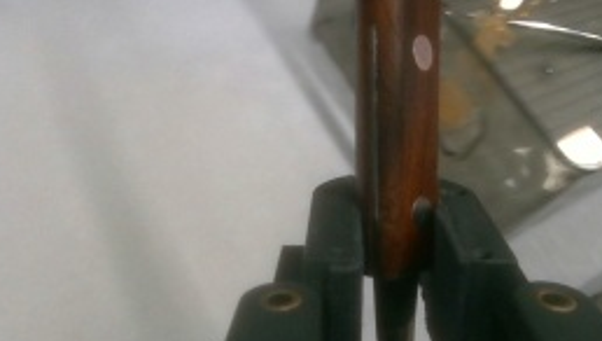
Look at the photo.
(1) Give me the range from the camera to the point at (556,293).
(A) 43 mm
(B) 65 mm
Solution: (B) 65 mm
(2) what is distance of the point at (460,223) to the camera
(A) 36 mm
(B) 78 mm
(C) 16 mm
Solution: (B) 78 mm
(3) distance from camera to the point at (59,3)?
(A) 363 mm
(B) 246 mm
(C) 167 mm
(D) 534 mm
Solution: (B) 246 mm
